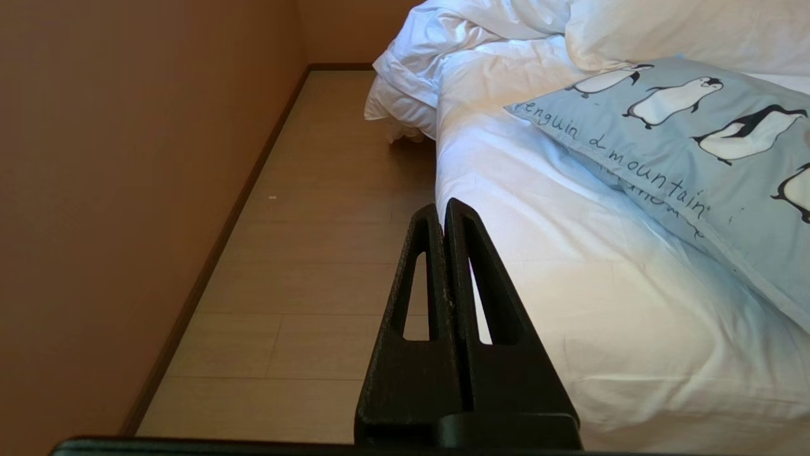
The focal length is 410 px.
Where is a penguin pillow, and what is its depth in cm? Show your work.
Location: (684, 127)
Opposite edges: (657, 221), (759, 80)
Span in the image = sqrt((759 - 657)^2 + (221 - 80)^2) = 174 px
Physical span: about 23.5 cm
Depth = focal length * physical span / span in the image = 410 * 23.5 / 174 = 55.4 cm
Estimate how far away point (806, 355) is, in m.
0.448
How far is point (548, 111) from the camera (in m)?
0.697
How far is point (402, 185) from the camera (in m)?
1.671
